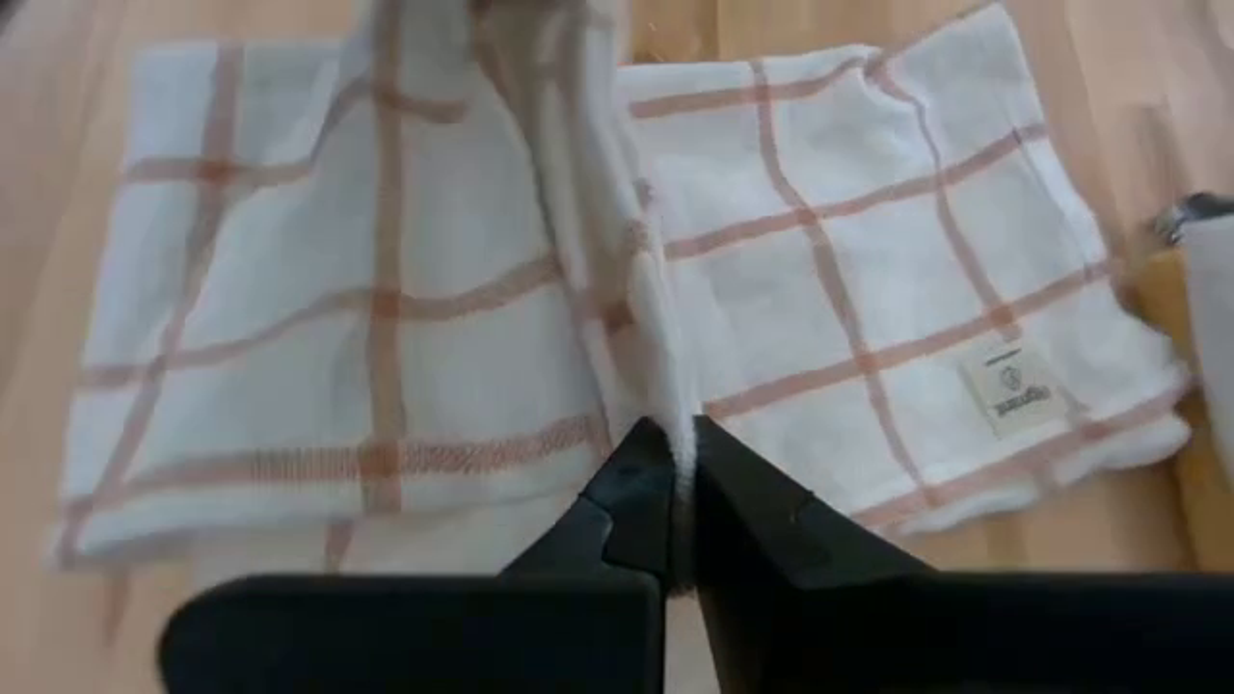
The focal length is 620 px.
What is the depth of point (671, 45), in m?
0.254
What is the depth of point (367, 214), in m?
0.189
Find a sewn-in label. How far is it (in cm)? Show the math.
Position in the image: (1009, 376)
Edge pixels: (999, 348), (1030, 427)
Span in pixels = √((1030 − 999)² + (427 − 348)²) = 85 px
Actual span ≈ 2.9 cm
Depth = focal length × actual span ÷ span in pixels = 620 × 2.9 ÷ 85 = 21.2 cm
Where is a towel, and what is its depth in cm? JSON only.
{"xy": [482, 243], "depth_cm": 18.9}
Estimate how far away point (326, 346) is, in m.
0.182
